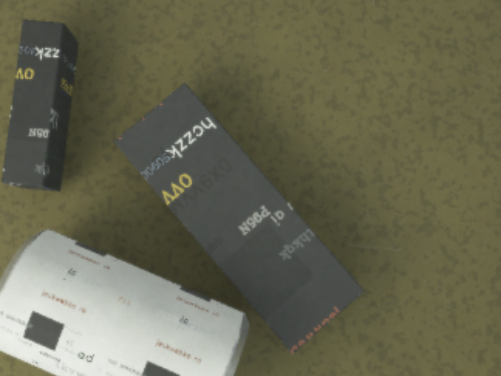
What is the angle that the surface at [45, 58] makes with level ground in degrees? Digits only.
0
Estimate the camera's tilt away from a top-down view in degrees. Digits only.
5
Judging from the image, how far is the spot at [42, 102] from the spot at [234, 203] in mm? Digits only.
117
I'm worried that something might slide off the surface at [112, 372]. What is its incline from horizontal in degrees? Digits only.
26
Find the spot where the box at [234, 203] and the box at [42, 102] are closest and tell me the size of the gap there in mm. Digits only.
32
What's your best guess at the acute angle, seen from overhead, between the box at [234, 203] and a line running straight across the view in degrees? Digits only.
49
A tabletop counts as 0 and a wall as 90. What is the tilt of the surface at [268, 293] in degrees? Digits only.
0
